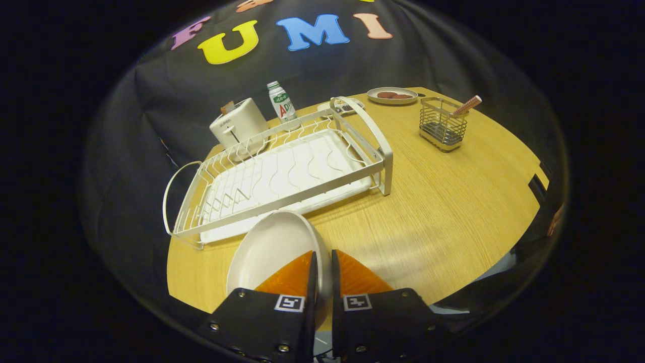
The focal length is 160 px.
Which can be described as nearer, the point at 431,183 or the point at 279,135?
the point at 431,183

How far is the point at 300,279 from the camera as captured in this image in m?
0.092

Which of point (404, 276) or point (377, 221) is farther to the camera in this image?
point (377, 221)

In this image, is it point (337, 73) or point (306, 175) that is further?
point (337, 73)

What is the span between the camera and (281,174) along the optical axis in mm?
351

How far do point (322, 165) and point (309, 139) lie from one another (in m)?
0.134

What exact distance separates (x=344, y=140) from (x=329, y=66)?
2.111ft

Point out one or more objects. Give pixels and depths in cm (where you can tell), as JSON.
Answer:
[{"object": "spoon", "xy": [467, 105]}, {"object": "dish rack", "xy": [282, 171], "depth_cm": 35.8}, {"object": "wire basket", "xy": [442, 126]}, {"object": "white plate", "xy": [267, 252]}, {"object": "bottle", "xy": [280, 102], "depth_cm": 41.1}, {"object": "toaster", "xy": [239, 123], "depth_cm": 36.5}]

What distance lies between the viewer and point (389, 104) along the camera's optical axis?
0.470 m

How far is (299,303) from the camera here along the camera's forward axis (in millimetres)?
61

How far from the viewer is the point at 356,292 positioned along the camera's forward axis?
0.076m

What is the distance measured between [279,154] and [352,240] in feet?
1.032

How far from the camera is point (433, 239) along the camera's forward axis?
6.75 inches

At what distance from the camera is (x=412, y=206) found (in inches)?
8.51

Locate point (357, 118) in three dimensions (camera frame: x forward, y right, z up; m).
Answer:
(0.468, 0.094, 0.249)

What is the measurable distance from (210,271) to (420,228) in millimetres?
381

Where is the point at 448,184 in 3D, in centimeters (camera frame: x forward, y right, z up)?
(21.7, 19.9, 0.7)

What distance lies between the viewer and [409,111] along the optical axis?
424mm
